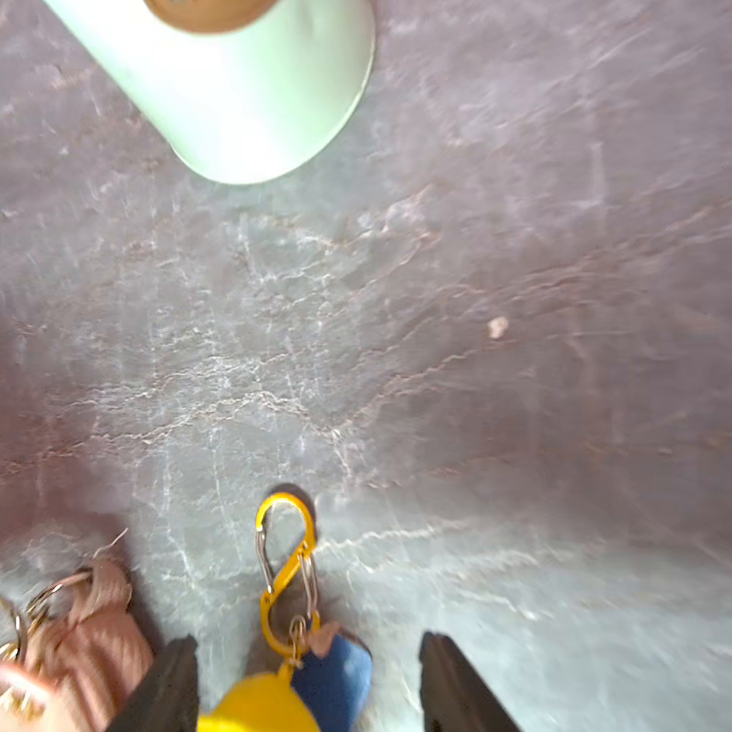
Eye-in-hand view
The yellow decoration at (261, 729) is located 59 mm from the end effector's fingertips.
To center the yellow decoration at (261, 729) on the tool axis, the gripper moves 12 mm to the left and 54 mm down.
